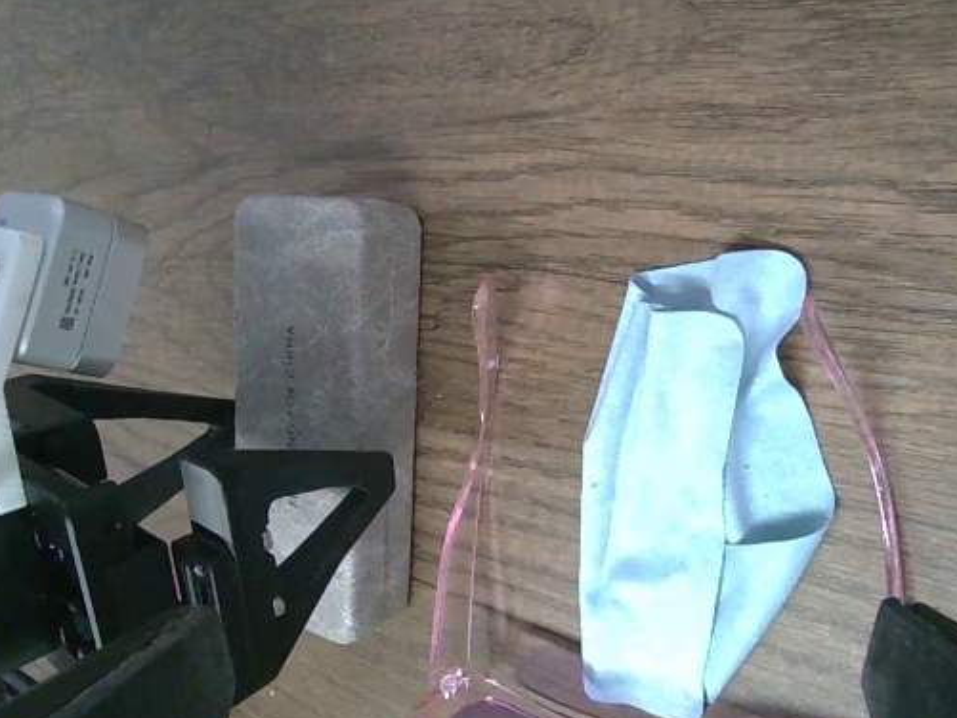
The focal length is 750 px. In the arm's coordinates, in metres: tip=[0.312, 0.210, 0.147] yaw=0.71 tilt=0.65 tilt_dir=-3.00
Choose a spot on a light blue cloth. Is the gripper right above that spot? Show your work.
Light blue cloth: pixel (705, 484)
Spot straight below the gripper: (803, 460)
Error right in the picture ≈ -0.027 m
Error up in the picture ≈ -0.010 m
Picture right, in the arm's axes = (cos(yaw), sin(yaw)) = (cos(0.71), sin(0.71)) = (0.758, 0.652)
Picture up, in the arm's axes = (-sin(yaw), cos(yaw)) = (-0.652, 0.758)
Move = error right × picture right + error up × picture up = -0.027 × (0.758, 0.652) + (-0.010) × (-0.652, 0.758) = (-0.014, -0.025) m
New position = tip + move = (0.312, 0.210) + (-0.014, -0.025) = (0.298, 0.185) m
Length of the move = √((-0.014)² + (-0.025)²) = 0.029 m
Lined up (within 0.02 m)? 0.029 ≥ 0.02, so no
